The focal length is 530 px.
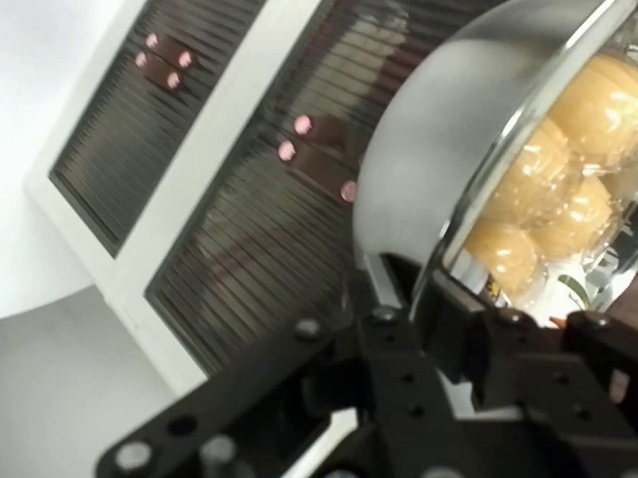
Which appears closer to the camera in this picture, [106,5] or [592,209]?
[592,209]

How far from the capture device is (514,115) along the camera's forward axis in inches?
5.21

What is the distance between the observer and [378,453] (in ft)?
0.29

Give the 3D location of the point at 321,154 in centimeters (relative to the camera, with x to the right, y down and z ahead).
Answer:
(0.2, -6.6, 41.6)

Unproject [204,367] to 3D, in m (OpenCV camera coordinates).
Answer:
(-0.093, 0.104, 0.426)

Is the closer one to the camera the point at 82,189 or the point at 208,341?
the point at 208,341

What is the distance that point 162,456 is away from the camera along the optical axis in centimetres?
8.5

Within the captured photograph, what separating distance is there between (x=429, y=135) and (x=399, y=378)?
0.08m

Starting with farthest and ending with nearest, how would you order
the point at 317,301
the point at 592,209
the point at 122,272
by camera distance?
the point at 122,272
the point at 317,301
the point at 592,209

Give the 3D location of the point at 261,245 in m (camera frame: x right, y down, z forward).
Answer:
(-0.047, 0.005, 0.428)

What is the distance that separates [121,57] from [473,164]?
23.44 inches

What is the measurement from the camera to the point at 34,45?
613 mm

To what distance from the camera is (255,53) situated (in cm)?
49.3

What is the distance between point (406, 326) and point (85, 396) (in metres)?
1.06

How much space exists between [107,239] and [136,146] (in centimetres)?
10.5

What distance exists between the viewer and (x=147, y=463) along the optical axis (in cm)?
8.3

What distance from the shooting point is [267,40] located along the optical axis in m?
0.49

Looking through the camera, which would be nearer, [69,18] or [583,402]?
[583,402]

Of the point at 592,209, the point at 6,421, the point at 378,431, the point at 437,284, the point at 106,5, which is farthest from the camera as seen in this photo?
the point at 6,421

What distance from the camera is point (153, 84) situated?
577mm

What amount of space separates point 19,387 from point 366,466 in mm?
1251

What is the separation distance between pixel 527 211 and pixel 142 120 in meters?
0.47

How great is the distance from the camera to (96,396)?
1010 millimetres
